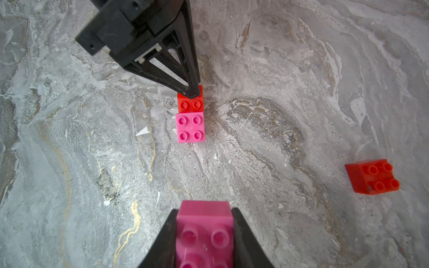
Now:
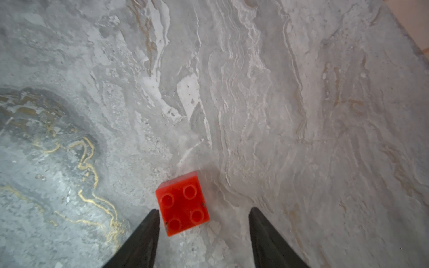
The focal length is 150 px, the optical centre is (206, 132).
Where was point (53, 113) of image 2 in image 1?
[274, 112]
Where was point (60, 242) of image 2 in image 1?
[281, 191]
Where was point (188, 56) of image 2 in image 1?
[356, 86]
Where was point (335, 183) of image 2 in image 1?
out of view
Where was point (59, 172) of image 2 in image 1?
[279, 147]
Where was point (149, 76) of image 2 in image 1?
[331, 96]
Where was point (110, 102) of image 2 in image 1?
[307, 109]
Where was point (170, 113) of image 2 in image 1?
[347, 120]
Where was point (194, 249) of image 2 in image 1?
[372, 215]
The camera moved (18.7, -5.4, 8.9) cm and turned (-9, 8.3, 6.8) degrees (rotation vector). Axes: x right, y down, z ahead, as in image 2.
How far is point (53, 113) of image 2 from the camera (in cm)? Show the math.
Same point in image 1: (274, 112)
Lens distortion: small
With the camera's turn undone = (274, 112) rotated by (9, -8.3, -6.8) degrees = (247, 82)
Disparity in x = 247 - 53 = 194 px
Pixels from centre = 247 - 206 = 41 px
Depth = (focal length × move right - pixels from centre × move ahead) / disparity = (150 × 18.7 - 41 × 8.9) / 194 = (2805 - 364.9) / 194 = 2440.1 / 194 = 12.6 cm
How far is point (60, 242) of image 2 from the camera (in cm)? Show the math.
Same point in image 1: (281, 191)
Lens distortion: small, but non-square pixels can throw off triangulation
Depth by eye ≈ 11.8 cm
